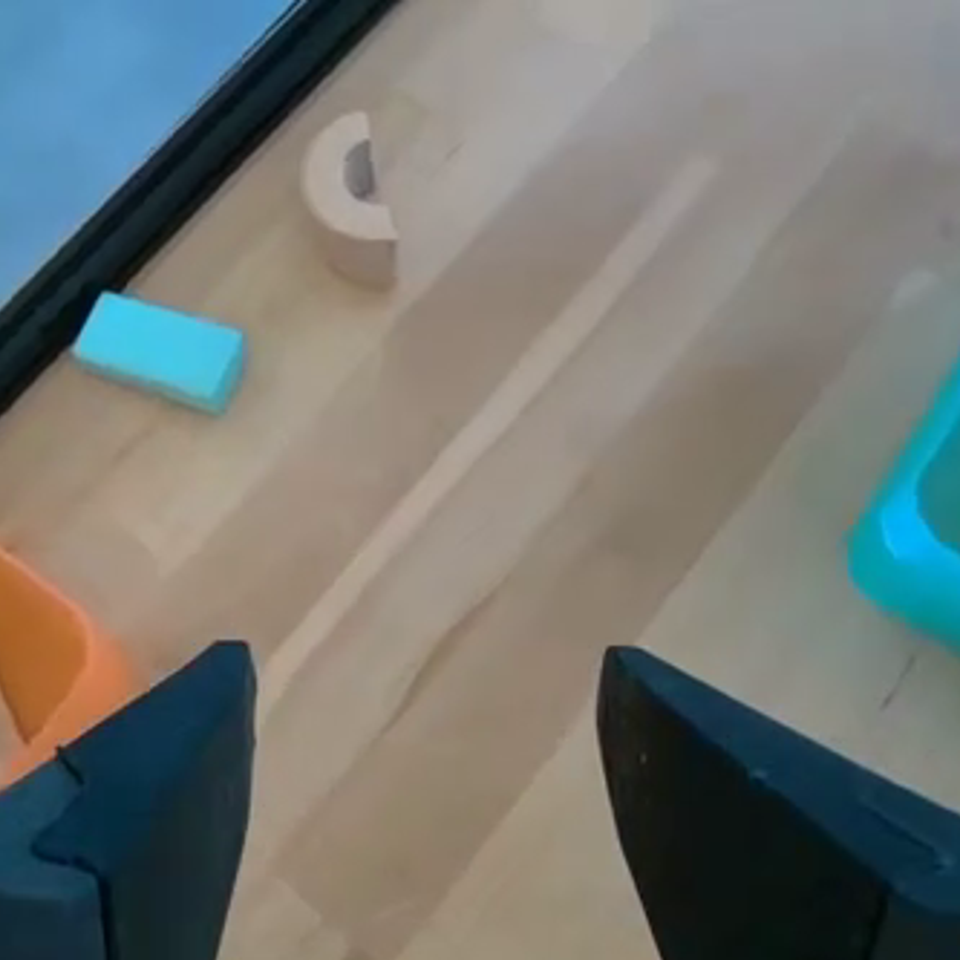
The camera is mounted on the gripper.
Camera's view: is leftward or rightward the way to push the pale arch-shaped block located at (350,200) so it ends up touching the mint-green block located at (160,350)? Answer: Leftward.
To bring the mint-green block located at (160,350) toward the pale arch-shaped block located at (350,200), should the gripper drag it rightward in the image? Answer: Yes.
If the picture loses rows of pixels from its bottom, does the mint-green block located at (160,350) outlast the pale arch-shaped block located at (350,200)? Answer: No.
